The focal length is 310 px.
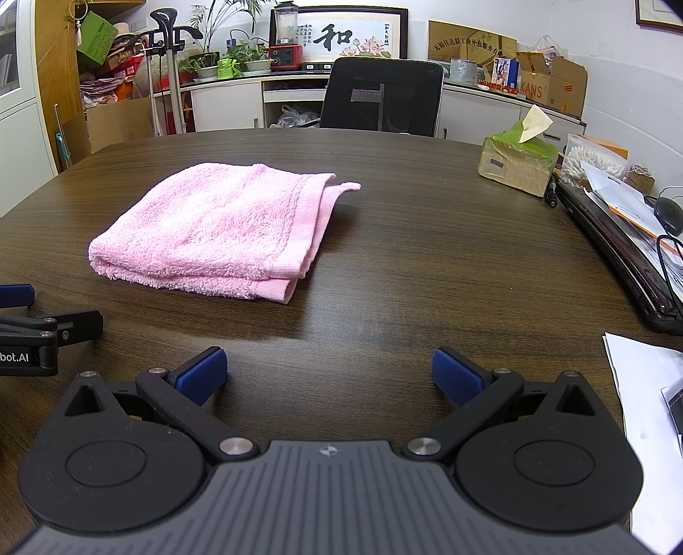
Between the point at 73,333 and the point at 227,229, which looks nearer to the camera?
the point at 73,333

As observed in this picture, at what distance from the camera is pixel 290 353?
0.504 ft

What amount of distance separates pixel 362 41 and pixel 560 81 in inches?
43.83

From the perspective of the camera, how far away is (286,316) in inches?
6.81

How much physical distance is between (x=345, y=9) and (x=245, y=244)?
76.32 inches

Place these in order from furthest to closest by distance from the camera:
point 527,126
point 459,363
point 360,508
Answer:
point 527,126, point 459,363, point 360,508

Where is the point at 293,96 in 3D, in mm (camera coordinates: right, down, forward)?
(-180, -856, 1298)

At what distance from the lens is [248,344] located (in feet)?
0.516

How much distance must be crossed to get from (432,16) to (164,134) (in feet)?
5.502

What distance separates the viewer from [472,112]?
3.917 feet

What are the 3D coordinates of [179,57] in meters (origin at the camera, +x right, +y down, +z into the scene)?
(-0.878, -1.286, 1.340)

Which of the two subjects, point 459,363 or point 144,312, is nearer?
point 459,363

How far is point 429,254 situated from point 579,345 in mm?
124

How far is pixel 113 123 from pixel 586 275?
181.5 cm

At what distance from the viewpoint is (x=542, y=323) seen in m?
0.165

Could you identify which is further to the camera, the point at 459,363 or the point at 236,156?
the point at 236,156

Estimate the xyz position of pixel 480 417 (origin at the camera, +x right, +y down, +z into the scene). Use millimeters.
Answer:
(35, 32, 64)

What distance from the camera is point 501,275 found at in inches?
7.96

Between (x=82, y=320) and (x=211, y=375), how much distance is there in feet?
0.302

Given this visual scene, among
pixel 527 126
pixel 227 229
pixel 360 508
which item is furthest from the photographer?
pixel 527 126

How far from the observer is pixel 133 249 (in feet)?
0.557

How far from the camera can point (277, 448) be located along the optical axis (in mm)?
55

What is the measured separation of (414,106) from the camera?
0.872 m
